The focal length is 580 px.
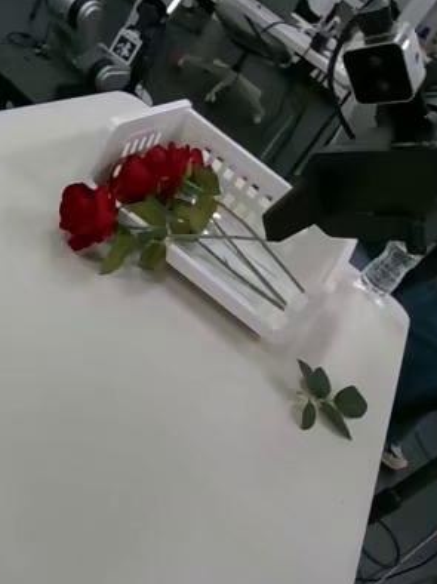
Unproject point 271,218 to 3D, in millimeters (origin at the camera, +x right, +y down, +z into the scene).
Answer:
(37, -51, 405)

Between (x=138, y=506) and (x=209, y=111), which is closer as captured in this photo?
(x=138, y=506)

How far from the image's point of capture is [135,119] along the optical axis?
81.1cm

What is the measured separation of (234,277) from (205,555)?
1.423ft

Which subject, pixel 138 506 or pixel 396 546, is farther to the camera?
pixel 396 546

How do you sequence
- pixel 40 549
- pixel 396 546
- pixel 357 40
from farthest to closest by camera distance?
pixel 396 546
pixel 40 549
pixel 357 40

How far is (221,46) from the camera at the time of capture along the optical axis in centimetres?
455.7

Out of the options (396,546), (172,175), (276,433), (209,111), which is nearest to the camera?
(276,433)

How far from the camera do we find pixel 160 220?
81.1 centimetres

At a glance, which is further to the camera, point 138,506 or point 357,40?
point 138,506

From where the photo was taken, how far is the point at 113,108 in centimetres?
108.8

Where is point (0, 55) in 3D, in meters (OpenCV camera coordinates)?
(-0.868, -0.943, 2.314)

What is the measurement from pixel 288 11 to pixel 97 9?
50.37 inches

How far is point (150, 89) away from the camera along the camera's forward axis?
11.366 ft

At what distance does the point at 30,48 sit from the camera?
8.466 feet

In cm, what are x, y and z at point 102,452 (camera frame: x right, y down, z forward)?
(-10.6, 14.9, 53.1)

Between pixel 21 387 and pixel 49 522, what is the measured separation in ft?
0.434

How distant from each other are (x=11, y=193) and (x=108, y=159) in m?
0.142

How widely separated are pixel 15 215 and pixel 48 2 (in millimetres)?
1669

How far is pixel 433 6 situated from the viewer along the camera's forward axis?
15.390 feet

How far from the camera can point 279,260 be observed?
37.88 inches

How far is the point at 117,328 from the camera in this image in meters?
0.662

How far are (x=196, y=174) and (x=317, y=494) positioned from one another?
47.9 cm
